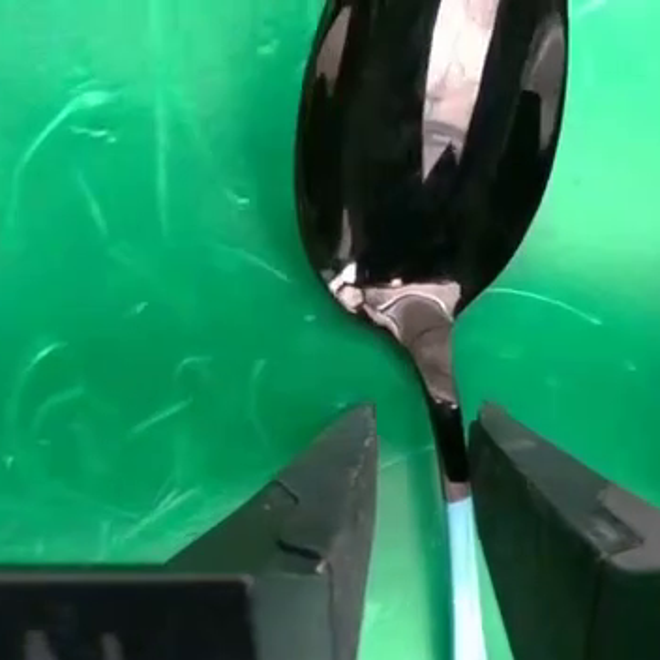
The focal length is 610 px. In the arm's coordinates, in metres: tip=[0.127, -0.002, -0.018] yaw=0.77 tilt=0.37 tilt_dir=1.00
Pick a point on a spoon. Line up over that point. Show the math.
Spoon: pixel (430, 150)
Spot straight below the gripper: (424, 429)
Gap right in the image ≈ 0.000 m
Gap up in the image ≈ 0.049 m
Image right, in the arm's axes = (cos(yaw), sin(yaw)) = (cos(0.77), sin(0.77)) = (0.718, 0.696)
Image up, in the arm's axes = (-sin(yaw), cos(yaw)) = (-0.696, 0.718)
Move = gap right × image right + gap up × image up = 0.000 × (0.718, 0.696) + 0.049 × (-0.696, 0.718) = (-0.034, 0.035) m
Goal = tip + move = (0.127, -0.002) + (-0.034, 0.035) = (0.093, 0.033) m
Length of the move = √((-0.034)² + 0.035²) = 0.049 m
Lined up before the move (within 0.02 m)? 0.049 ≥ 0.02, so no
